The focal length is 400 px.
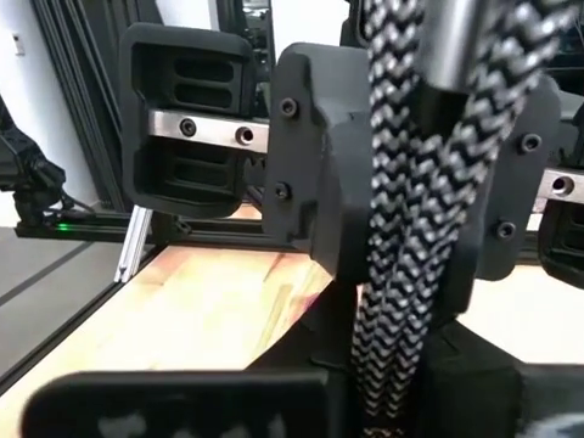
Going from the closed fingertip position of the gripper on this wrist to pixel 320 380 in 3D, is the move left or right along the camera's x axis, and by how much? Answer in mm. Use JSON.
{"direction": "left", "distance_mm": 18}

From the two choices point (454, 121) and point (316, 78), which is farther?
point (316, 78)

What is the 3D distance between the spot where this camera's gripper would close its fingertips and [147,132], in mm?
86

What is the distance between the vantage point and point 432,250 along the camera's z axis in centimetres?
6.0

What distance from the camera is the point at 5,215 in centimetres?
280.8

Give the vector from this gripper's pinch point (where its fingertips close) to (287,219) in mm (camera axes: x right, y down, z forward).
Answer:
(-22, -18, 15)

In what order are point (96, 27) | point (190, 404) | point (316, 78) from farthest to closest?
1. point (96, 27)
2. point (316, 78)
3. point (190, 404)

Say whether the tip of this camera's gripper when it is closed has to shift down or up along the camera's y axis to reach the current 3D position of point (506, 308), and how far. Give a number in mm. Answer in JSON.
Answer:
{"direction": "down", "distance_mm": 85}

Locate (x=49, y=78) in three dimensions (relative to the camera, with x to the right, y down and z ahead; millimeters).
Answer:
(-1550, -903, 2653)

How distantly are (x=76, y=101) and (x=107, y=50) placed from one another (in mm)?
398

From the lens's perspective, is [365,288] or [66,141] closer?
[365,288]

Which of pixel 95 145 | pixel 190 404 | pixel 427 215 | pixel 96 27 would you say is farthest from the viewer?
pixel 95 145

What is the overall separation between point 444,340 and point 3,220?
3401 millimetres

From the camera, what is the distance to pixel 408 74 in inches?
2.05

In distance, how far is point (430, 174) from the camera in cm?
5.5

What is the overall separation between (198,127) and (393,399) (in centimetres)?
9.9

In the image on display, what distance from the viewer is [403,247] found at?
62 millimetres

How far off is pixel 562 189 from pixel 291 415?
0.124m

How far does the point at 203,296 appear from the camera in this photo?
50.8 cm

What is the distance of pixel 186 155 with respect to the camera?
138mm

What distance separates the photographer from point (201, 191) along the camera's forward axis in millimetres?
139

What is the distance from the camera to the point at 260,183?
13.4cm

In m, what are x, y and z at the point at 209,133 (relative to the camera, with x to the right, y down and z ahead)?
(-0.026, -0.027, 0.128)

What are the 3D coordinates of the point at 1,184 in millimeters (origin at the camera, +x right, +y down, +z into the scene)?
(-453, -54, 655)

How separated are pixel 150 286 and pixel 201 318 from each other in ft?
0.358

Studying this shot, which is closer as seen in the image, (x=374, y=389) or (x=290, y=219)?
(x=374, y=389)

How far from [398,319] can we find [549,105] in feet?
0.221
